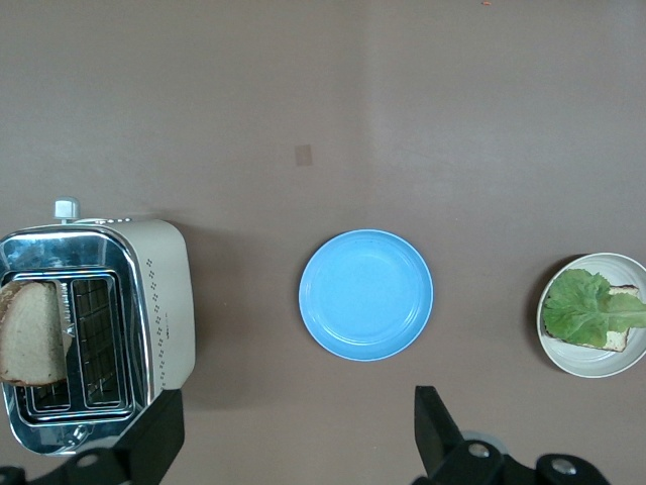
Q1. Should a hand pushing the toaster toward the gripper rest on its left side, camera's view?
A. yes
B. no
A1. A

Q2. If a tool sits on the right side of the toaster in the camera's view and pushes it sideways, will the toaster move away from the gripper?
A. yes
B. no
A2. A

